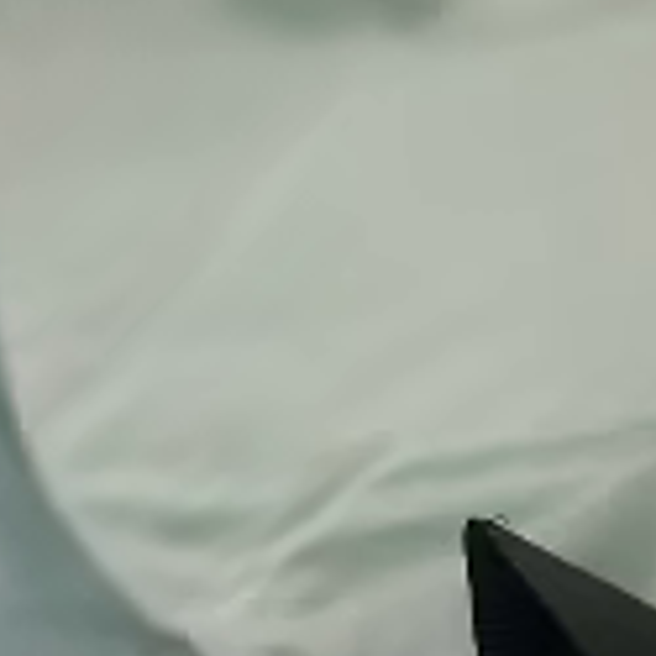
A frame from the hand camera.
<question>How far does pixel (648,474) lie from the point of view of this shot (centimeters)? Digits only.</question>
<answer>37.5</answer>
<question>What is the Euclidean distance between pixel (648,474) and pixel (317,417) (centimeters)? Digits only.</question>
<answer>12.9</answer>
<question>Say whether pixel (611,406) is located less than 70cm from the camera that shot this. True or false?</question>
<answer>true</answer>
